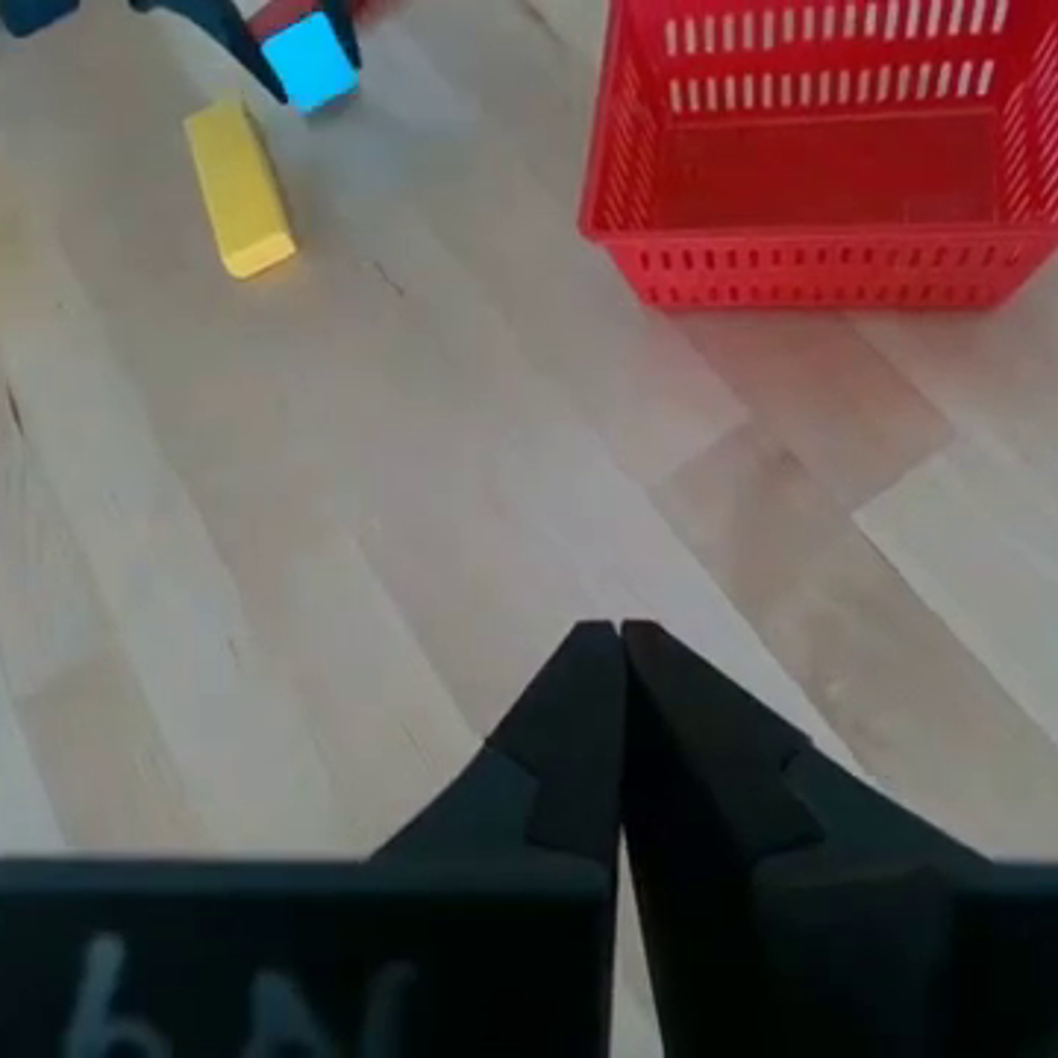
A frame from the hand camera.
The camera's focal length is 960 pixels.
Find the true width of the yellow block near (224, 145). (in cm) Roughly is fine. About 3 centimeters.
In this picture, how far from the camera is the red bin? (in cm) Roughly is fine. About 36 centimeters.
How far away does the yellow block near (224, 145) sit from the point where this was shot? (in cm) Roughly is fine. About 42 centimeters.
